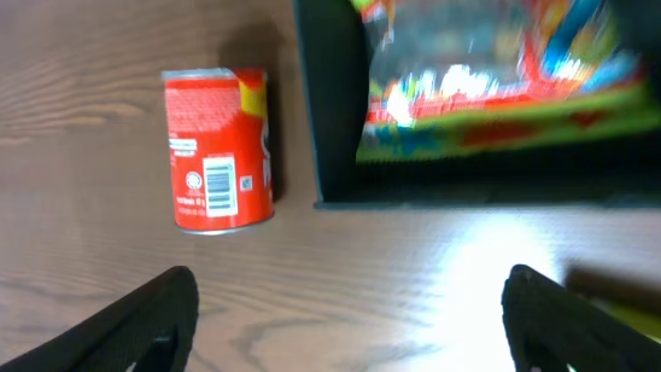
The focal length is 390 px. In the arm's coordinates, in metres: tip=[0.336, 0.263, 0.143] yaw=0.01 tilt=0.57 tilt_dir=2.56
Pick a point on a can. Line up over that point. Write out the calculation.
Can: pixel (216, 96)
Spot straight below the gripper: (442, 210)
Error right in the picture ≈ -0.135 m
Error up in the picture ≈ 0.051 m
Picture right, in the arm's axes = (cos(yaw), sin(yaw)) = (cos(0.01), sin(0.01)) = (1.000, 0.010)
Picture up, in the arm's axes = (-sin(yaw), cos(yaw)) = (-0.010, 1.000)
Move = error right * picture right + error up * picture up = -0.135 * (1.000, 0.010) + 0.051 * (-0.010, 1.000) = (-0.136, 0.050) m
New position = tip + move = (0.336, 0.263) + (-0.136, 0.050) = (0.200, 0.313) m
Distance to move = sqrt((-0.136)^2 + 0.050^2) = 0.145 m
Lined up before the move (within 0.02 m)? 0.145 >= 0.02, so no
